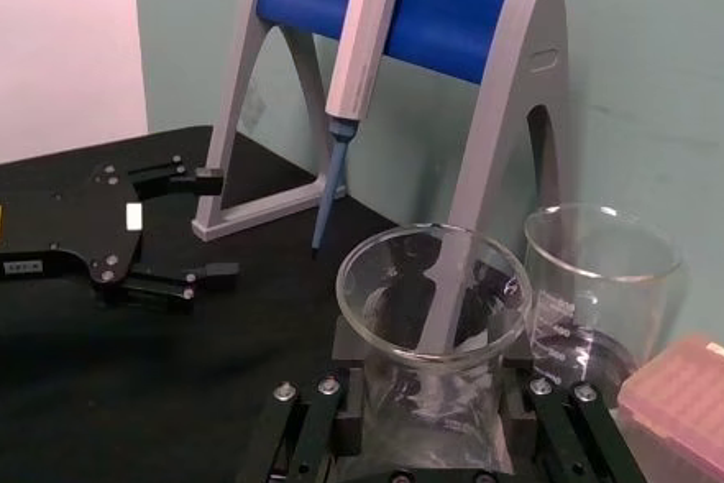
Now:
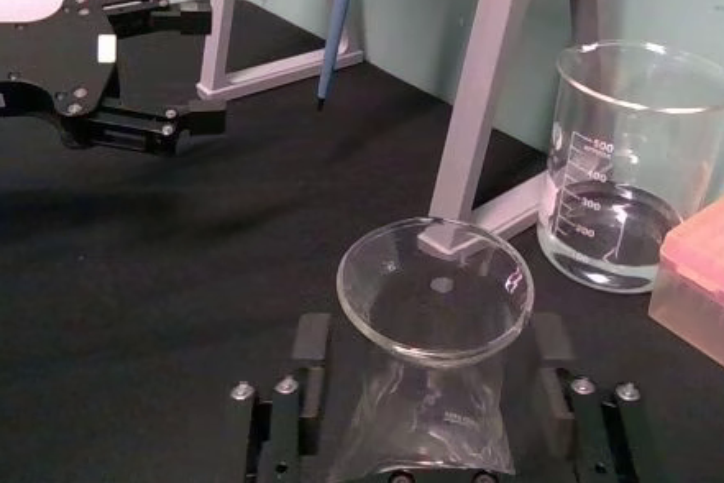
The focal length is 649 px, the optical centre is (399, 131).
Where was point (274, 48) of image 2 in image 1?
[263, 180]
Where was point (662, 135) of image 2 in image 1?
[615, 297]
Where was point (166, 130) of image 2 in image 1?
[187, 294]
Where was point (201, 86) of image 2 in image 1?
[196, 223]
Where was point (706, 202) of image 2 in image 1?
[657, 349]
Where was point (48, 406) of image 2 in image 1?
out of view
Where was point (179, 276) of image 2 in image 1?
[184, 422]
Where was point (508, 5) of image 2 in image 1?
[483, 184]
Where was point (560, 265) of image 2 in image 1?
hidden
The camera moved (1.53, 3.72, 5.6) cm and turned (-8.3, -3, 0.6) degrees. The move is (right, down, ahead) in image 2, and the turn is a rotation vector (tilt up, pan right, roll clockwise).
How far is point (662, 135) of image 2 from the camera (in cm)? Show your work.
Same point in image 1: (615, 297)
Lens distortion: small
Corrected for the turn = (615, 297) rotated by (8.3, 3, -0.6) degrees = (649, 199)
Shift in y = 199 - 135 = 64 px
Pixels from centre = 199 - 131 = 68 px
Depth = (focal length · move down - pixels from centre · move ahead) / shift = (649 · 3.72 - 68 · 5.6) / 64 = (2414.28 - 380.8) / 64 = 2033.48 / 64 = 31.8 cm
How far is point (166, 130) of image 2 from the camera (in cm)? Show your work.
Same point in image 1: (187, 294)
Lens distortion: small
Corrected for the turn = (187, 294) rotated by (8.3, 3, -0.6) degrees = (230, 197)
Shift in y = 197 - 130 = 67 px
Pixels from centre = 197 - 131 = 66 px
Depth = (focal length · move down - pixels from centre · move ahead) / shift = (649 · 3.72 - 66 · 5.6) / 67 = (2414.28 - 369.6) / 67 = 2044.68 / 67 = 30.5 cm
